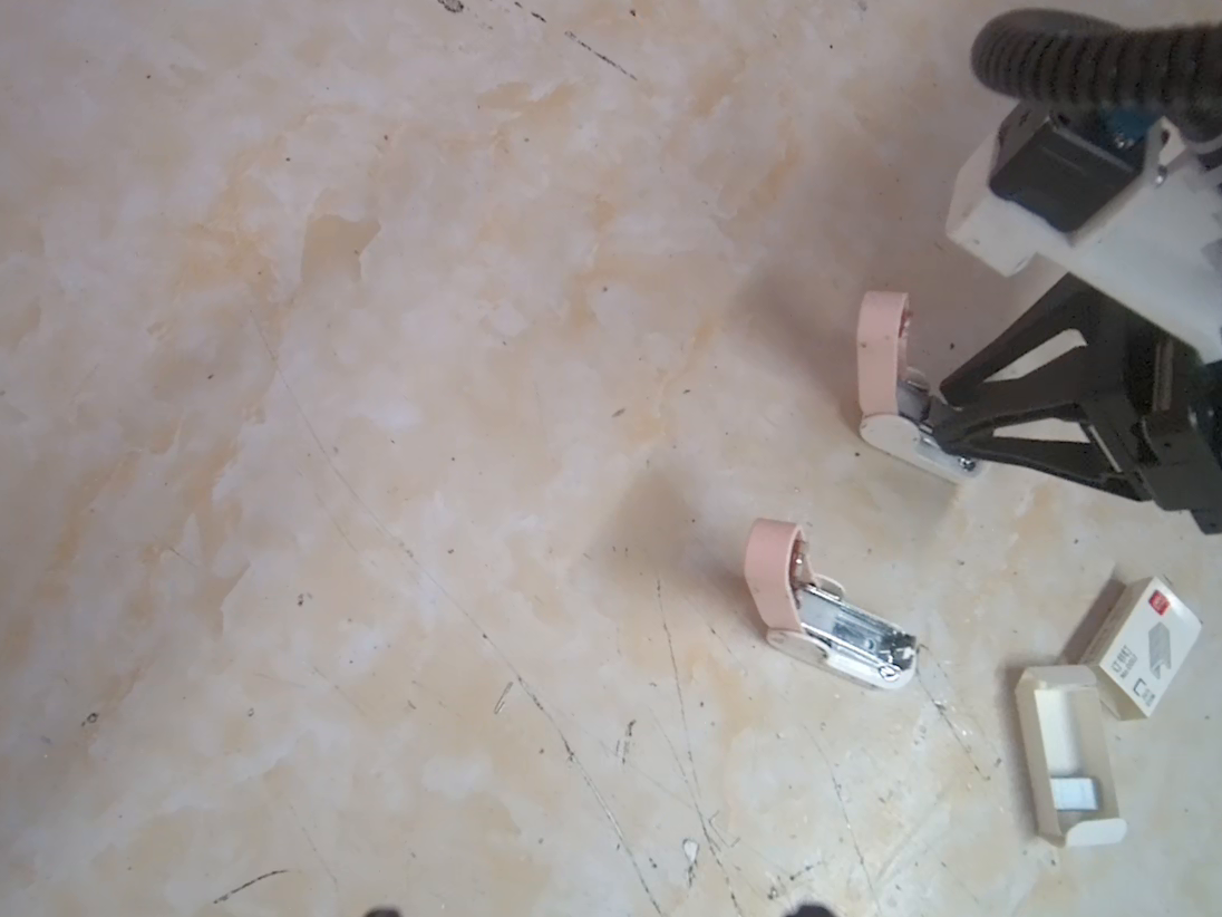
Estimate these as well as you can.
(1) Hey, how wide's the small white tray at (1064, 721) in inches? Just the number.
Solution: 1.5
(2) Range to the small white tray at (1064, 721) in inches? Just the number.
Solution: 12.8
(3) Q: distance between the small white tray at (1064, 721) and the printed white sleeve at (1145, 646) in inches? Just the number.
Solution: 2.0
